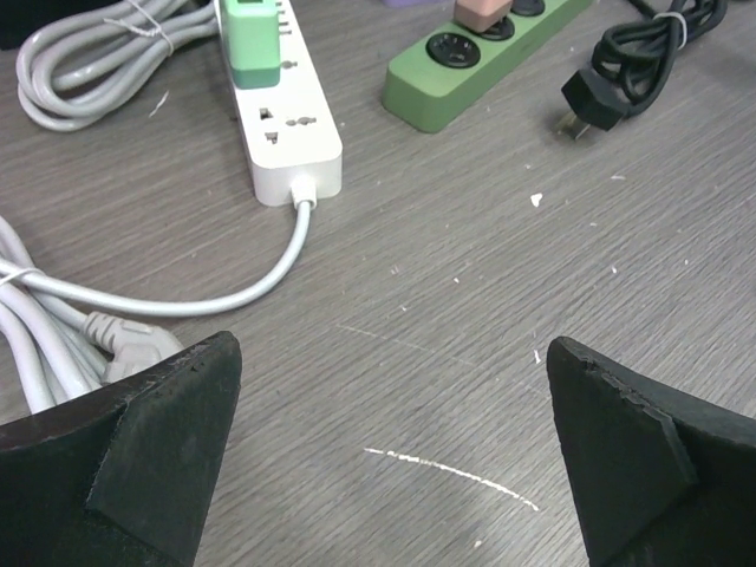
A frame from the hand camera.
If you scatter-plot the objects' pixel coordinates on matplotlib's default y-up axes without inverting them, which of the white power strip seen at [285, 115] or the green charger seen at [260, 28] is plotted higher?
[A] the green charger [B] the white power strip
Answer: [B]
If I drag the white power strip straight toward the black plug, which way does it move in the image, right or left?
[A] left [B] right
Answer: [B]
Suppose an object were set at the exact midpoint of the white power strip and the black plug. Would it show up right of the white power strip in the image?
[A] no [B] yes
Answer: [B]
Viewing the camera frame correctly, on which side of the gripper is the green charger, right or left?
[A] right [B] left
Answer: [B]
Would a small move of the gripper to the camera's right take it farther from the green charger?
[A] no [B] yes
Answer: [B]
